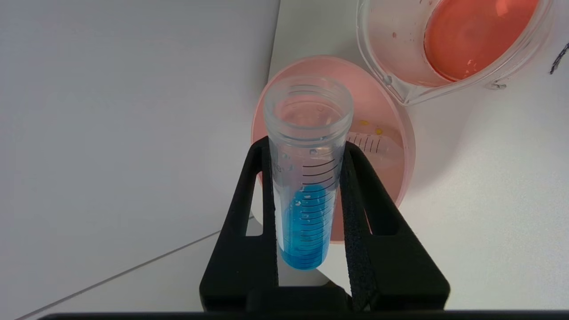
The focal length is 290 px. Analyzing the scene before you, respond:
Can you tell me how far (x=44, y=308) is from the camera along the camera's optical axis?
0.863 ft

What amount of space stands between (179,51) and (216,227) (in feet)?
0.776

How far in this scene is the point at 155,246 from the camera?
32.9 centimetres

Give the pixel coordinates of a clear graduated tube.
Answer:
(374, 144)

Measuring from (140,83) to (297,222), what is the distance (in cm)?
19.6

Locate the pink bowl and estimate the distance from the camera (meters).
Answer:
[406, 146], 0.178 meters

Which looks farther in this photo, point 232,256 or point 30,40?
point 30,40

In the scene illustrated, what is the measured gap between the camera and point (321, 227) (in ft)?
0.435

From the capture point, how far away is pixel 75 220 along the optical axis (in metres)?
0.252

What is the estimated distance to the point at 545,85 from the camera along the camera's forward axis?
0.186m

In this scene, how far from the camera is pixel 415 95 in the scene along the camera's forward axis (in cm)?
14.5

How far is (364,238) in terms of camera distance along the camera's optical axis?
0.254 feet

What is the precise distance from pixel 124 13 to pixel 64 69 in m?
0.060

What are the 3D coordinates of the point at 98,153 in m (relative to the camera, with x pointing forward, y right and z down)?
(0.243, -0.156, -0.004)

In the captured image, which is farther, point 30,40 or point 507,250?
point 507,250

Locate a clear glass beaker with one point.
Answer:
[386, 53]

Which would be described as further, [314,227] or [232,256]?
[314,227]

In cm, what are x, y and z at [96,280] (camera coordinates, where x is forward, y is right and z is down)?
(29.0, -18.9, 12.5)

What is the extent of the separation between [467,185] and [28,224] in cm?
35.2

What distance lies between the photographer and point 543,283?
0.677 feet
